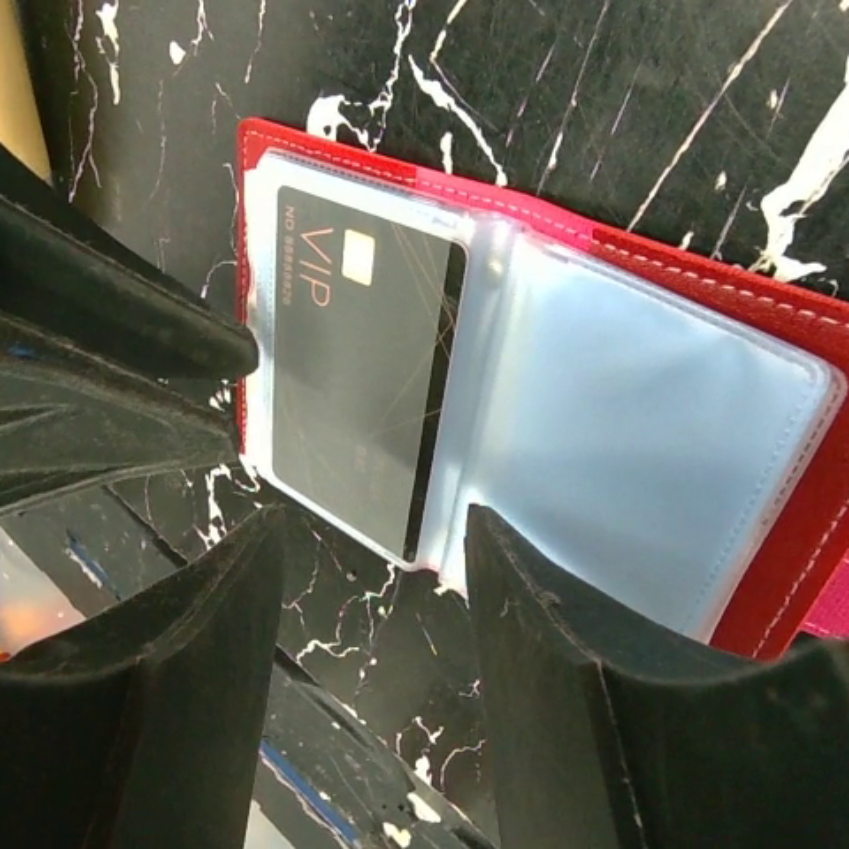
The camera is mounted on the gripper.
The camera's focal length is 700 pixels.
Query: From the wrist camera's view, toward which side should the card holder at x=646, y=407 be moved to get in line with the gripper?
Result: left
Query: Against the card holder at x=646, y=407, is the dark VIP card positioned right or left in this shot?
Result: left
